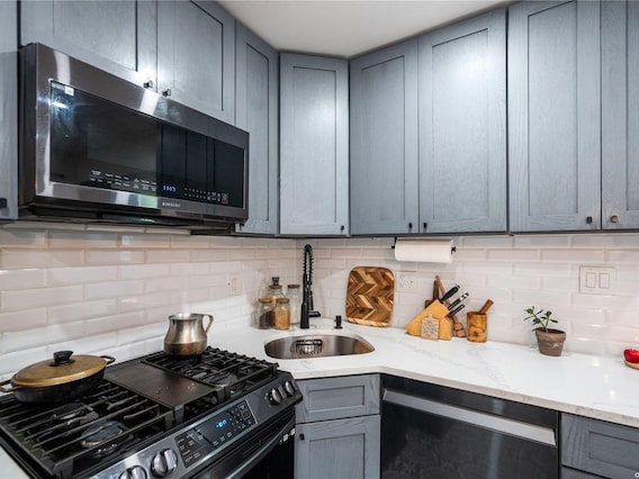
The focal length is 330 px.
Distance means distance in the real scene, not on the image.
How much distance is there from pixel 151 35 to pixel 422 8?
3.79 ft

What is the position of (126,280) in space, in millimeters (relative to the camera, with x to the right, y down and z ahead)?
(-820, 175, 1400)

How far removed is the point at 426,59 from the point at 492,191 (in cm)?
75

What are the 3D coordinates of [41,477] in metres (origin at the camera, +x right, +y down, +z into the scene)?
(-0.59, 0.50, 0.70)

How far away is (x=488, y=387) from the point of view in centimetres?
119

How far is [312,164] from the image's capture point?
185 centimetres

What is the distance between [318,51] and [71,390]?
1872mm

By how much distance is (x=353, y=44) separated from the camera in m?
1.79

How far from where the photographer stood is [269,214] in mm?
1722

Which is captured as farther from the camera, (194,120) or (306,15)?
(306,15)

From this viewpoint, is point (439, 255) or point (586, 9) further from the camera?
point (439, 255)

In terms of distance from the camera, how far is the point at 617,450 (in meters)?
1.02

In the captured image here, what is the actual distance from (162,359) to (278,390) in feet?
1.79

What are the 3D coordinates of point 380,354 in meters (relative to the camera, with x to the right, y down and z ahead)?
(0.28, 0.53, 1.54)

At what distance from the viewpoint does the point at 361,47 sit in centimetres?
182

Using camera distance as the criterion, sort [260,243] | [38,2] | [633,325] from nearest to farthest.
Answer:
[38,2]
[633,325]
[260,243]

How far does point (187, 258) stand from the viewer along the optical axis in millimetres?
1664

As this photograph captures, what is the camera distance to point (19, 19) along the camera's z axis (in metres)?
0.83

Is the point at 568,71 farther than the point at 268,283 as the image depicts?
No

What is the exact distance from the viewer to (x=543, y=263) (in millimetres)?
1658

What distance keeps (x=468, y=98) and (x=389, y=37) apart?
0.54 metres

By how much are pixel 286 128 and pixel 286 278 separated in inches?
40.7

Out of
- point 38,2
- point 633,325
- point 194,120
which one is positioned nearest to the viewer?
point 38,2
